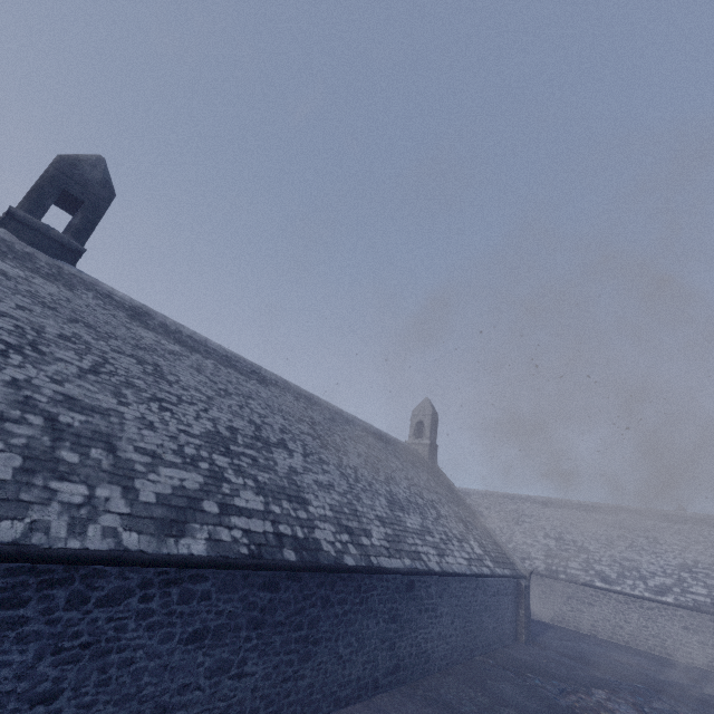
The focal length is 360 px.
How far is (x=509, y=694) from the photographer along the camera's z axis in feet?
35.8

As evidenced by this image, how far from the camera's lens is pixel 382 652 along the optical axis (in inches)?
374

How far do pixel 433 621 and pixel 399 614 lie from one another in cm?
227

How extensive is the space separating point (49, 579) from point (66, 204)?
37.6ft

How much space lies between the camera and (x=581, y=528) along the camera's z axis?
95.5ft

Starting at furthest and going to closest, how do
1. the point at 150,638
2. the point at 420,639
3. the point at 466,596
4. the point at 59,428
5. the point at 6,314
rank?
1. the point at 466,596
2. the point at 420,639
3. the point at 6,314
4. the point at 59,428
5. the point at 150,638

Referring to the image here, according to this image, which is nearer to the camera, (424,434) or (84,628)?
(84,628)

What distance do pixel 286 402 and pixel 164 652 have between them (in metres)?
9.59

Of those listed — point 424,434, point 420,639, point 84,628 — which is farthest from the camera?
point 424,434

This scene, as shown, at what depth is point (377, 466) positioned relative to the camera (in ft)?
52.3

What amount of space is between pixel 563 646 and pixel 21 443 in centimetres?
2476

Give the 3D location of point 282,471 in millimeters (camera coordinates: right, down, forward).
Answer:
(-2060, 3176, 9914)

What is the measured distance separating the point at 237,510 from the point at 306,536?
1927 millimetres

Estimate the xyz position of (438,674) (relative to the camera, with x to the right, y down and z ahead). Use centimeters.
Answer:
(261, 1011, 1138)

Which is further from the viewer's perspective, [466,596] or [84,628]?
[466,596]

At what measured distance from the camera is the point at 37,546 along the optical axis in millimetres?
4375

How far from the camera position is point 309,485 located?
33.8 feet

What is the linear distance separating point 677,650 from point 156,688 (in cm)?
2927

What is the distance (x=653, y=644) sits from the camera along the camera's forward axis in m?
21.5

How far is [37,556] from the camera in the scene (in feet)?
14.3

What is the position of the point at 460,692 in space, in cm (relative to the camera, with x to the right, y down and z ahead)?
(299, 971, 1034)

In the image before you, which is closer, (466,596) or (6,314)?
(6,314)

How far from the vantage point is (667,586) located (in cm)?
2262
